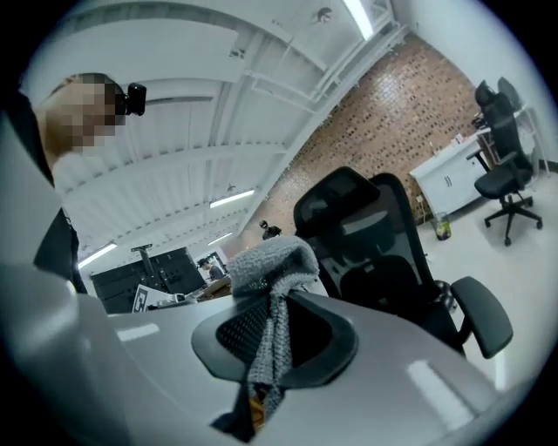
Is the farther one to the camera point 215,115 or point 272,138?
point 272,138

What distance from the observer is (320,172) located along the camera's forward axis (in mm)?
2697

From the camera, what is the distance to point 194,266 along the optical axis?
58.46 inches

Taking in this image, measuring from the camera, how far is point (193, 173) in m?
2.121

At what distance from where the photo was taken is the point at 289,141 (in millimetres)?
2822

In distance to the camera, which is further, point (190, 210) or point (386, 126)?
point (190, 210)

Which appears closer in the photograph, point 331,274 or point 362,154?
point 331,274

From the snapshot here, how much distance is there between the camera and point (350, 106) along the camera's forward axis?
5.686 ft

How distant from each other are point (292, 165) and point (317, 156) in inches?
29.08

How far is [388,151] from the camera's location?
1.638m

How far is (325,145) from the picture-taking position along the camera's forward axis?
93.81 inches

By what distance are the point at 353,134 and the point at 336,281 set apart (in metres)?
2.522

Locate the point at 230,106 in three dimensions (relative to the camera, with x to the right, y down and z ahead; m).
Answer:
(-0.689, -1.616, 1.442)

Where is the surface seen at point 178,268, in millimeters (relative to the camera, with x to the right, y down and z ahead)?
(-1199, 555, 1291)

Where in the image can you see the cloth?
(272, 266)

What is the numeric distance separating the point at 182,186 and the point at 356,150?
3.315m

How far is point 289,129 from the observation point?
2563 mm

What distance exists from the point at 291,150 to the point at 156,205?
3160 mm
